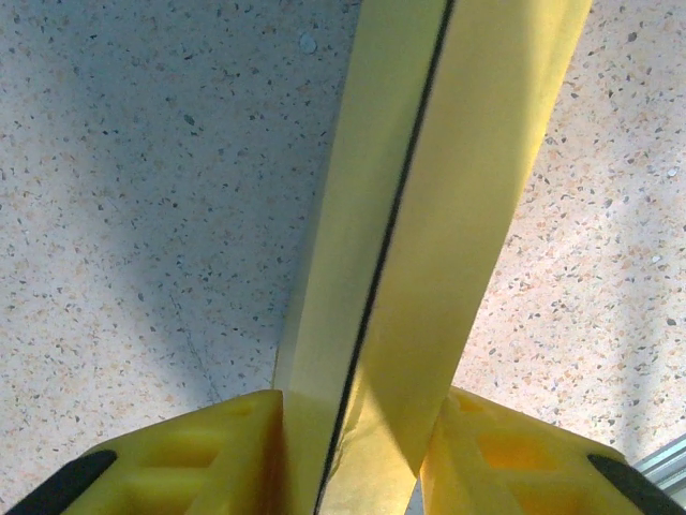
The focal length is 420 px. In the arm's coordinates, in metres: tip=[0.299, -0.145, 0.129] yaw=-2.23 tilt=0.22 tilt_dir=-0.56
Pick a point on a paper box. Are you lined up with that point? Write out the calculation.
Paper box: at (472, 161)
Spot straight below the gripper: (348, 410)
Gap right in the image ≈ 0.017 m
Gap up in the image ≈ 0.055 m
Image right, in the arm's axes = (cos(yaw), sin(yaw)) = (cos(-2.23), sin(-2.23)) = (-0.612, -0.790)
Image up, in the arm's axes = (-sin(yaw), cos(yaw)) = (0.790, -0.612)
Move = gap right · image right + gap up · image up = 0.017 · (-0.612, -0.790) + 0.055 · (0.790, -0.612) = (0.033, -0.047) m
Goal = tip + move = (0.299, -0.145) + (0.033, -0.047) = (0.332, -0.192) m
Length of the move = √(0.033² + (-0.047)²) = 0.057 m
Lined up (within 0.02 m)? 0.057 ≥ 0.02, so no
